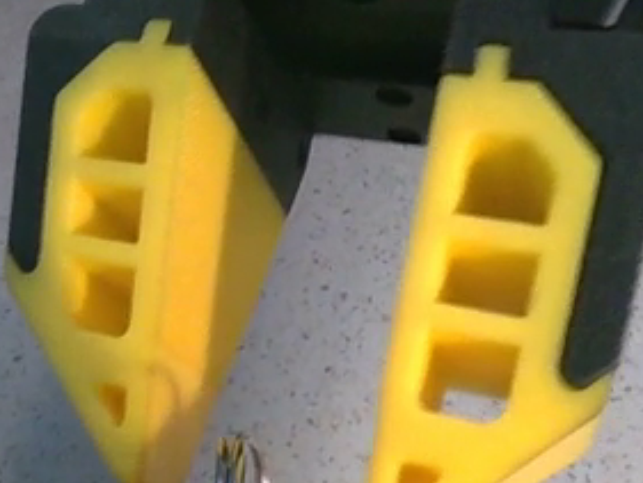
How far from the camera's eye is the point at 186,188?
0.12 metres

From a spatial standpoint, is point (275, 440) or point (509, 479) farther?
point (275, 440)

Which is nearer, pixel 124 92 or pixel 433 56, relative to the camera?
pixel 124 92

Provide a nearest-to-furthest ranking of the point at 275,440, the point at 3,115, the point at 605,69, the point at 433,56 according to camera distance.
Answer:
the point at 605,69, the point at 433,56, the point at 275,440, the point at 3,115

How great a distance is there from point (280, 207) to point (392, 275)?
0.799 ft

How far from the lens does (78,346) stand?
119 mm

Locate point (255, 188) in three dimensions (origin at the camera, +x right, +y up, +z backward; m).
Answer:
(-0.011, 0.008, -0.143)

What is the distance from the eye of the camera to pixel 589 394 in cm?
10.3

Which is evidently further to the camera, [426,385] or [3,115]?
[3,115]

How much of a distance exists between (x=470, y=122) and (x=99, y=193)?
1.97 inches

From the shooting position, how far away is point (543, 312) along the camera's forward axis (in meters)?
0.10

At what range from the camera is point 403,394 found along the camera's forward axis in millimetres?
108

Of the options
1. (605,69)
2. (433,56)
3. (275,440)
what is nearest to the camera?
(605,69)

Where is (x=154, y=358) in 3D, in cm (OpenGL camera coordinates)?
(-2.2, -1.5, -11.6)

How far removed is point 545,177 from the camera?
10.5 cm

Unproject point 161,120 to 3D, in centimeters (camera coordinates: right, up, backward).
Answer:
(-2.1, 1.6, -11.7)

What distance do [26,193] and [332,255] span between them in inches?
11.66

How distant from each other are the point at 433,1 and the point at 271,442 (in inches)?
9.67

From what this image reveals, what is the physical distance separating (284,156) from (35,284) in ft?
0.18

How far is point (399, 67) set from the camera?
147mm

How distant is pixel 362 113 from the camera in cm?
16.3

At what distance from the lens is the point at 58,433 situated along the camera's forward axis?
0.36 metres
